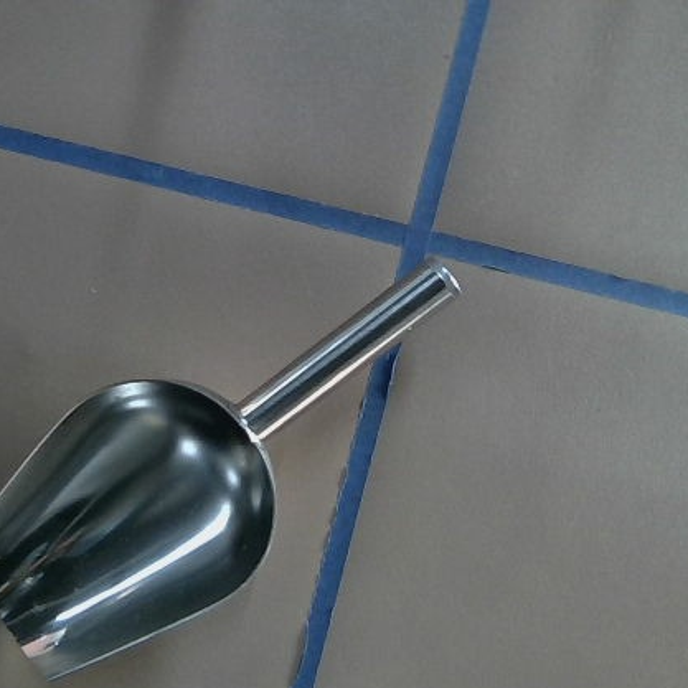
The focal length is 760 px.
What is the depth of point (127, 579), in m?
0.31
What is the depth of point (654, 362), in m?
0.33
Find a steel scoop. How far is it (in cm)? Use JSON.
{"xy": [134, 520], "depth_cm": 30.9}
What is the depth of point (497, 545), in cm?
33.8
